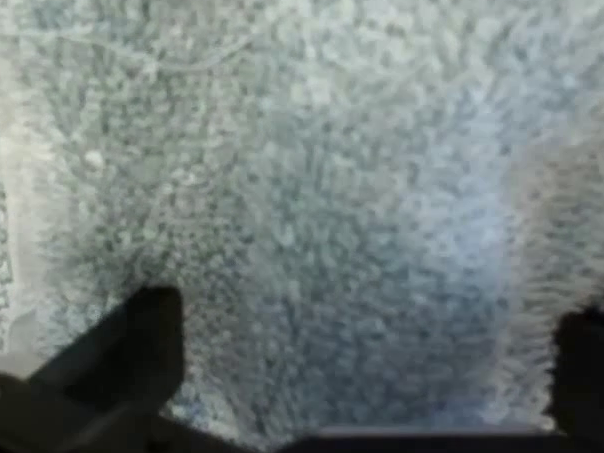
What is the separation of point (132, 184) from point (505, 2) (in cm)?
7.2

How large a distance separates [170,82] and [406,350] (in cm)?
6.9

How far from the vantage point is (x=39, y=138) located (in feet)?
0.44

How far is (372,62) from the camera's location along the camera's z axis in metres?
0.12

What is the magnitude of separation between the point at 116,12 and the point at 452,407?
10.1 centimetres

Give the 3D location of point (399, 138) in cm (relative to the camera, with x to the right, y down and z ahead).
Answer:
(1.6, -1.5, 12.7)

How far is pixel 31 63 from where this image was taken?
0.13 meters

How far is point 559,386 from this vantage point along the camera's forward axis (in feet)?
0.47

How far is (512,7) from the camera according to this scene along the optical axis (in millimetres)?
119

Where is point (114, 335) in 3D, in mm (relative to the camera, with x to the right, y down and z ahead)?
(-32, 18, 122)

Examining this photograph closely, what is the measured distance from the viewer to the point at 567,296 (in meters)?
0.14

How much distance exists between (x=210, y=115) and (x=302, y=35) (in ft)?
0.07

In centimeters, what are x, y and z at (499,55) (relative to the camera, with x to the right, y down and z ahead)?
(3.2, -2.8, 12.2)

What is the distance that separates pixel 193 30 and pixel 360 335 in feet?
0.22

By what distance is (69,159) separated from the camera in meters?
0.14

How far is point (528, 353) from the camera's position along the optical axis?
14.9cm

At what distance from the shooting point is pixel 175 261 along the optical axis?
14.4 centimetres

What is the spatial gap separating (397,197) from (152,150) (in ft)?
0.15
